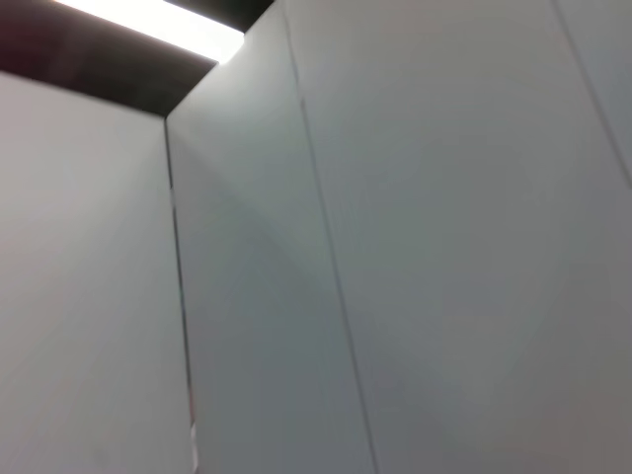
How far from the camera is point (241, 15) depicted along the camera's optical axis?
9.133 feet

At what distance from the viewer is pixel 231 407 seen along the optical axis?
38.88 inches

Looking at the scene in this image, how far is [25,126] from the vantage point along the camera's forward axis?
41.76 inches

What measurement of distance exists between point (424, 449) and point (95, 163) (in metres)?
0.787

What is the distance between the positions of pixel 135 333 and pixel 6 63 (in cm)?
208.5

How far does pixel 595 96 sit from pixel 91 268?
82.7 cm

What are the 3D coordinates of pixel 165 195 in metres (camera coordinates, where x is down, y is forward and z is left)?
(-0.088, 1.211, 0.318)

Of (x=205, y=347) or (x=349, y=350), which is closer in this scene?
(x=349, y=350)

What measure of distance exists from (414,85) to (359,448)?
1.600 ft

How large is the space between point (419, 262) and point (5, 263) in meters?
0.649

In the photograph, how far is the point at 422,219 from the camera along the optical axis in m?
0.765

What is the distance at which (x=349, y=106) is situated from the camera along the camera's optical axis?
885mm

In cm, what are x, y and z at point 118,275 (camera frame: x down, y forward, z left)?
(6.6, 107.4, 36.4)

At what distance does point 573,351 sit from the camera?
60.9 centimetres

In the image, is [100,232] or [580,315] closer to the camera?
[580,315]

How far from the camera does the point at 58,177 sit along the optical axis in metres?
1.068

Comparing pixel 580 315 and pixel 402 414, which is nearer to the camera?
pixel 580 315

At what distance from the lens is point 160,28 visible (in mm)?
1144

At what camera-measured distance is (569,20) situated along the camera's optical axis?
64.8cm

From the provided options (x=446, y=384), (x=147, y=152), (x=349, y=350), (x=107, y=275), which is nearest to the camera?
(x=446, y=384)

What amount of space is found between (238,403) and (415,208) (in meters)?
0.449

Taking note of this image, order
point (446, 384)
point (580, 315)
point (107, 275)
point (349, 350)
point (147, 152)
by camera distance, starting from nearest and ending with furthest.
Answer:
point (580, 315) → point (446, 384) → point (349, 350) → point (107, 275) → point (147, 152)

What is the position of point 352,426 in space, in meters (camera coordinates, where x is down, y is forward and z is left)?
(0.253, 0.810, -0.040)
